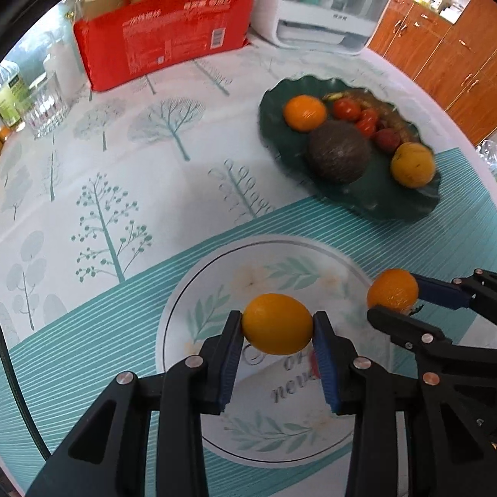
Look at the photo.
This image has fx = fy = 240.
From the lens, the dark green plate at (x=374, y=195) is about 0.227 m away.
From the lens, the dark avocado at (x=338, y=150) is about 0.176 m away.
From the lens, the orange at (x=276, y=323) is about 0.107 m away.
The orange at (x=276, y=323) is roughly 0.035 m across.
